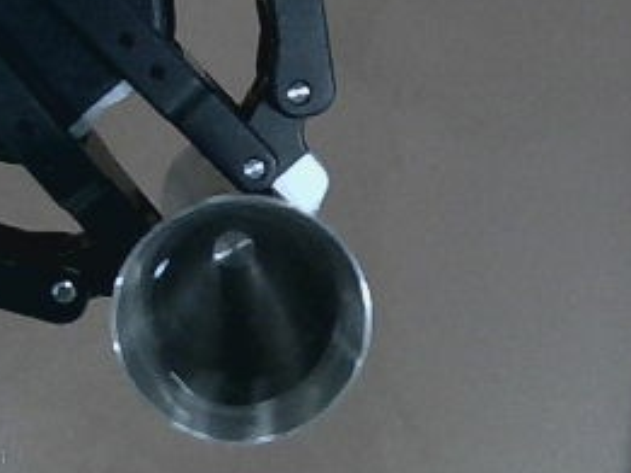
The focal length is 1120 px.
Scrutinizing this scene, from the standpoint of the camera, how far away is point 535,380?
491 millimetres

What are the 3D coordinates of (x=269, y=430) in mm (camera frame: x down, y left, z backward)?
(37, 9, -208)

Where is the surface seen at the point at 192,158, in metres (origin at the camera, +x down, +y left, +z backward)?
(-0.018, 0.028, -0.251)

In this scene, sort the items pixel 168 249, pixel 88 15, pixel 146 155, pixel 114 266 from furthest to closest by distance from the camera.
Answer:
pixel 146 155 → pixel 114 266 → pixel 88 15 → pixel 168 249

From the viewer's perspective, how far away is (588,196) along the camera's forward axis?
493 millimetres

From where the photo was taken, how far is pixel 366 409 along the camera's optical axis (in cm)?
48.7

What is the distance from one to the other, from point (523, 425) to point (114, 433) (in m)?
0.179

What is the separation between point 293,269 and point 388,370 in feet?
0.942

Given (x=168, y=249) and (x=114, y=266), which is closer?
(x=168, y=249)

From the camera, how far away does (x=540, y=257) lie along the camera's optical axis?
0.492 m

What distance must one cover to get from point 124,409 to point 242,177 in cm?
26.5

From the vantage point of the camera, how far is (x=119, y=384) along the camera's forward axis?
18.90 inches

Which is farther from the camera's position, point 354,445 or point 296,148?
point 354,445

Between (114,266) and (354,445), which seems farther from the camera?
(354,445)

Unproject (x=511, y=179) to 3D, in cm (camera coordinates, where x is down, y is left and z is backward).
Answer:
(-2.4, -8.5, -49.1)

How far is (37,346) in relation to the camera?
1.566 ft

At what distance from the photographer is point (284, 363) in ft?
0.690

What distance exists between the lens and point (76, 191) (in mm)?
233

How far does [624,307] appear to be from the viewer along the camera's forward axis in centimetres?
49.4

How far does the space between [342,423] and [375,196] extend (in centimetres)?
10.0

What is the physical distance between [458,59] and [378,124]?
0.146 feet

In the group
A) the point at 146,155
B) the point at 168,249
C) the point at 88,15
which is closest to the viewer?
the point at 168,249

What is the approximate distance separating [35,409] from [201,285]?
29.6 cm
